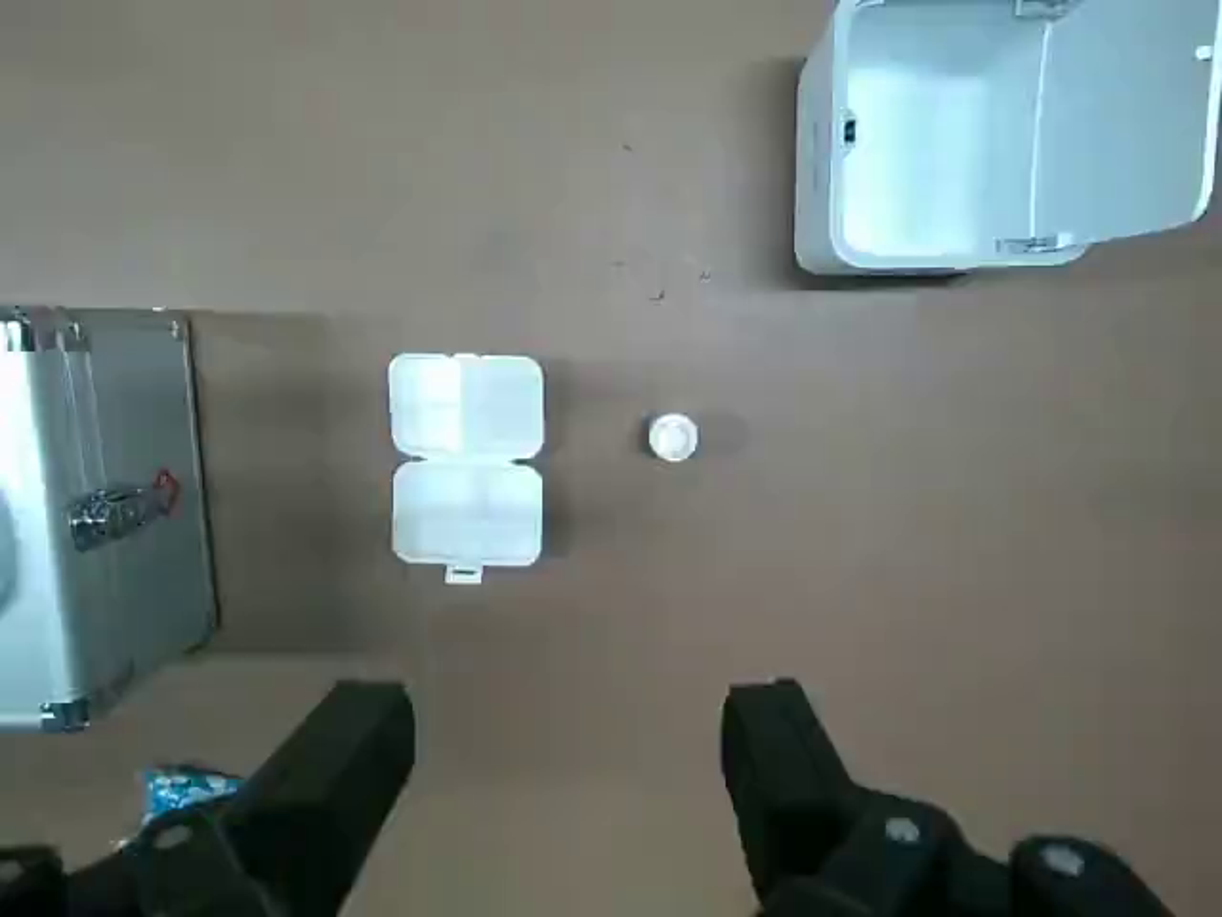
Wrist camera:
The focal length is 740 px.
So if the small white upright medicine bottle seen at (674, 438) were to go to where the open white compartmented medicine box seen at (468, 459) is, what's that move in the camera's left/right, up/down and forward/back? I need it in millimetres. A rough figure will do.
=> 148 millimeters to the left, 14 millimeters down and 35 millimeters forward
Does the width of the small white upright medicine bottle seen at (674, 438) exceed 50 millimeters? Return a boolean.
=> false
